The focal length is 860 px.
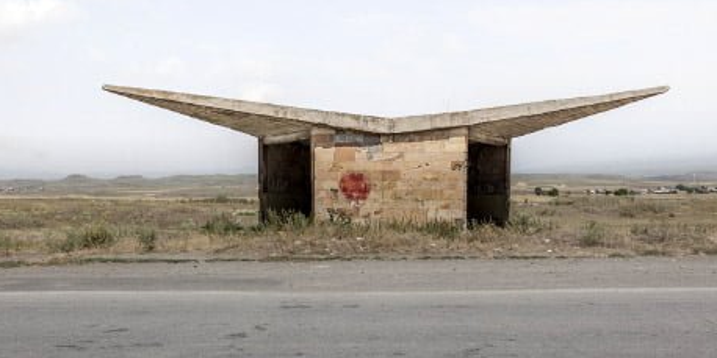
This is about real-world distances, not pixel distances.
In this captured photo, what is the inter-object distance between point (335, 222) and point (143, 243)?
4.27m

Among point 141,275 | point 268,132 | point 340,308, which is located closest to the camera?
point 340,308

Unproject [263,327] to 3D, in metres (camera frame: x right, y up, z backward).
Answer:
(-0.92, -1.44, -8.35)

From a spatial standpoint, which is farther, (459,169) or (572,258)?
(459,169)

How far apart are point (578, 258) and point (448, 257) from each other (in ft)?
7.48

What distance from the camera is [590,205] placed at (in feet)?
173

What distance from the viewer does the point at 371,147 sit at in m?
19.3

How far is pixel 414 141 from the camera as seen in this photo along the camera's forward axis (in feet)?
63.2

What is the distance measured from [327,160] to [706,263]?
844 centimetres

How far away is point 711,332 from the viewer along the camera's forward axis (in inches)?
315

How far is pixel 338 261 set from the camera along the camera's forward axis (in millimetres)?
14651

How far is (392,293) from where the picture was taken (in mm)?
10694

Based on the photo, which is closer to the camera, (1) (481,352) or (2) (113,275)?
(1) (481,352)

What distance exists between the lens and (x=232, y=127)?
71.4ft

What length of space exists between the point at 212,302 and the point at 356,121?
9710mm

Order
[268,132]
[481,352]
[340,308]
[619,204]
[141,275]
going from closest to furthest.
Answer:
[481,352] < [340,308] < [141,275] < [268,132] < [619,204]

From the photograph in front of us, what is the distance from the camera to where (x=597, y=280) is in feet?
39.0

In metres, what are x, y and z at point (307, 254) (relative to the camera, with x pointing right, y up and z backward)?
(-0.92, -1.35, -15.50)

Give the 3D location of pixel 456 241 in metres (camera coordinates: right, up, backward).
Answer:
(1.93, -1.23, -16.82)

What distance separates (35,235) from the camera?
2661 centimetres

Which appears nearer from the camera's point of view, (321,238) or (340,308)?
(340,308)

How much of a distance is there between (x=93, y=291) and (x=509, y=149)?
14612mm

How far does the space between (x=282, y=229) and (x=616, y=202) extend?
4144 cm
